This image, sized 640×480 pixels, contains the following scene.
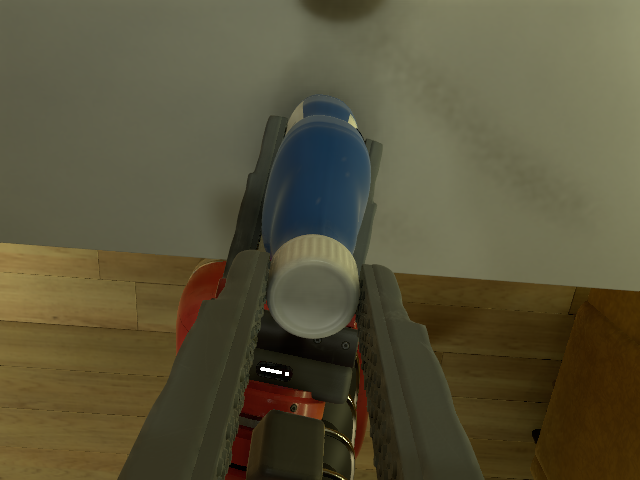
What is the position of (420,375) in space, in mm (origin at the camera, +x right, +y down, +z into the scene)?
(22, 30, 108)

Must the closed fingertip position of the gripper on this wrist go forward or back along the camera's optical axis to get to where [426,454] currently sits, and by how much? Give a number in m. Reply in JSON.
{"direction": "back", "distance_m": 0.082}

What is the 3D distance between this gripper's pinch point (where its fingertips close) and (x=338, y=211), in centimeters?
3.3

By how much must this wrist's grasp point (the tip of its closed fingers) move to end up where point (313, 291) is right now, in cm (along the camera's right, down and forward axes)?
(0.0, 0.2, -1.6)

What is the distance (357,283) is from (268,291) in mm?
28

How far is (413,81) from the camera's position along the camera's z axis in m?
0.35

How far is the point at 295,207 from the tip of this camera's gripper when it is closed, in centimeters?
3.4

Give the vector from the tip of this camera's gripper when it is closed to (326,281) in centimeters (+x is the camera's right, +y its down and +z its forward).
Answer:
(0.4, -0.1, -1.7)

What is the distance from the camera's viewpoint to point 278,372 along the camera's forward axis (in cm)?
25.1

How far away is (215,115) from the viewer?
14.27 inches

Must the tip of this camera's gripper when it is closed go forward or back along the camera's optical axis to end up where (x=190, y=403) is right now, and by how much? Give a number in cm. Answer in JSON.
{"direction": "back", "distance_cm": 7.8}

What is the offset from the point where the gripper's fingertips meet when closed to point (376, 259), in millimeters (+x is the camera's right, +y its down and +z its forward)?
(49, 2, 236)

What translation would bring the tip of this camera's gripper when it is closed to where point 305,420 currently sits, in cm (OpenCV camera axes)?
(-0.3, 5.6, 2.1)

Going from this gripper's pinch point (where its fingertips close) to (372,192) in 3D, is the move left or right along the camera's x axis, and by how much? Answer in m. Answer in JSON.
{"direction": "right", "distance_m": 0.033}

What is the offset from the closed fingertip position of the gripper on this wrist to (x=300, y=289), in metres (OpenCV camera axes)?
(-0.004, 0.002, -0.016)

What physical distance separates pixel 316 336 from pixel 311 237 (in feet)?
0.10

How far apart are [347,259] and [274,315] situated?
0.03 metres

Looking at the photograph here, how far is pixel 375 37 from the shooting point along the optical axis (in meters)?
0.34

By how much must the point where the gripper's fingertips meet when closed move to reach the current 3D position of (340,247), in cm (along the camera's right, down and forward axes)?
(0.9, -1.1, -0.5)

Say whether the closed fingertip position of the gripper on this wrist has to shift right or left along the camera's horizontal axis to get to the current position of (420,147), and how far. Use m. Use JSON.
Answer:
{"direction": "right", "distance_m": 0.078}
